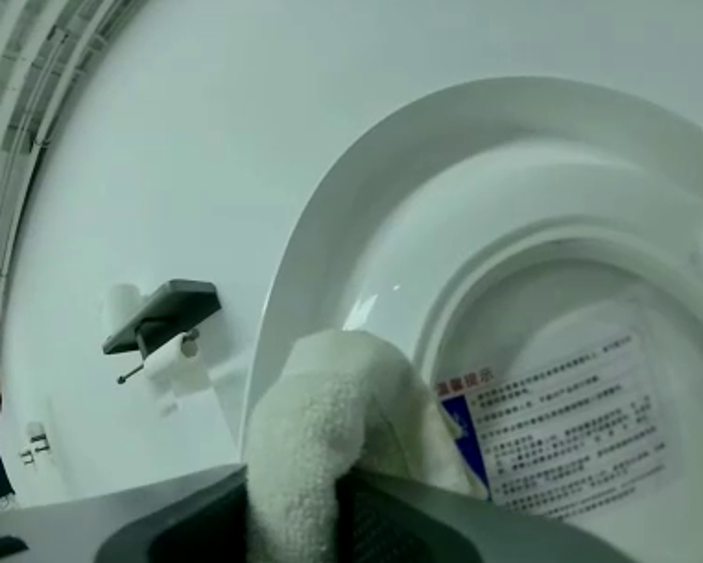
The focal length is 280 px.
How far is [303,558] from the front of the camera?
0.195ft

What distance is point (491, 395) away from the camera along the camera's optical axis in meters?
0.155

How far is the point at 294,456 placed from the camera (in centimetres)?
7.4

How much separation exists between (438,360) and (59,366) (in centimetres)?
141.1

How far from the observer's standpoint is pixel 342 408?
85 millimetres

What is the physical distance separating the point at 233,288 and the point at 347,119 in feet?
1.020

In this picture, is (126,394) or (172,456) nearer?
(172,456)

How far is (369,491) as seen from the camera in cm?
7.2

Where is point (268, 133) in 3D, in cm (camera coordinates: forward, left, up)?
(43.1, 12.6, 24.7)

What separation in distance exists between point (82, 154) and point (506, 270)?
4.495 feet

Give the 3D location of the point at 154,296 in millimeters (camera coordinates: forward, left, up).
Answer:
(360, 299, -14)

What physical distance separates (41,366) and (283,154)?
167.6 cm

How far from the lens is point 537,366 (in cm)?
15.2

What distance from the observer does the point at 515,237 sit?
0.456 ft

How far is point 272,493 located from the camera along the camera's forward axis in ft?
0.221

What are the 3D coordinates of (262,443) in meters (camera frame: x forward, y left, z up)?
(0.078, 0.028, -0.053)

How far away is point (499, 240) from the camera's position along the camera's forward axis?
0.141 meters

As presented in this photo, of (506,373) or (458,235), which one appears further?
(458,235)

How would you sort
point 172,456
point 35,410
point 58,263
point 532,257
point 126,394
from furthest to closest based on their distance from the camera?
point 35,410 > point 58,263 > point 126,394 > point 172,456 > point 532,257

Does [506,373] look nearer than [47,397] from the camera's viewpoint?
Yes

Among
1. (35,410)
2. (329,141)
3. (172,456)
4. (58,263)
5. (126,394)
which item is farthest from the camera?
(35,410)

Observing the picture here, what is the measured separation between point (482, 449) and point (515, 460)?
0.069 ft

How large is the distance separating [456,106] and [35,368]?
2.065 meters
